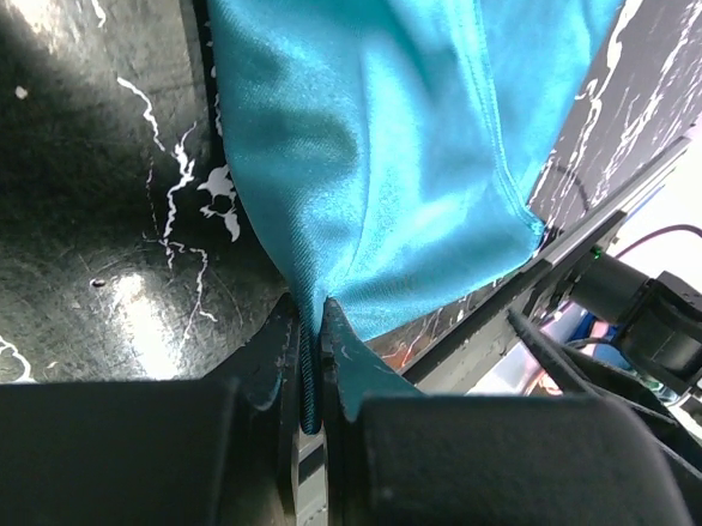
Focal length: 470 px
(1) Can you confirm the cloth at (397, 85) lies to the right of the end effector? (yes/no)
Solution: yes
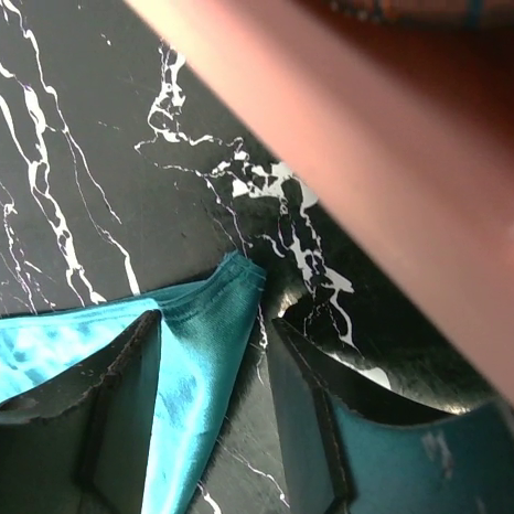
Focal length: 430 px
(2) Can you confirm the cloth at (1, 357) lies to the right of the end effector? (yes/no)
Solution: no
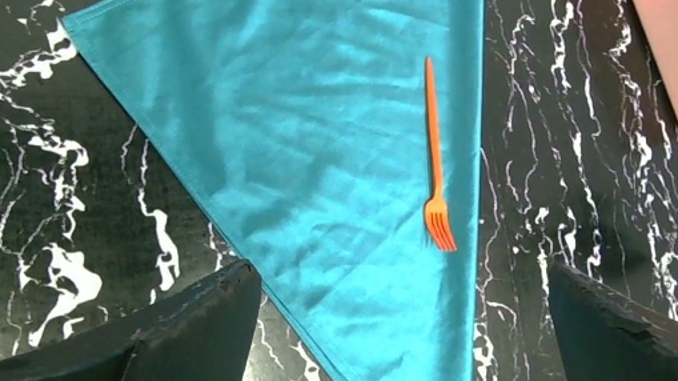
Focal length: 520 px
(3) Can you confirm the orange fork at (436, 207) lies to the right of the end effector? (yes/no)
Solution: yes
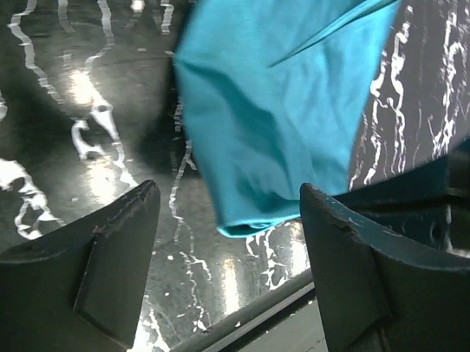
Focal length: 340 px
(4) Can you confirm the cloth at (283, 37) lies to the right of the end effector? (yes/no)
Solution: yes
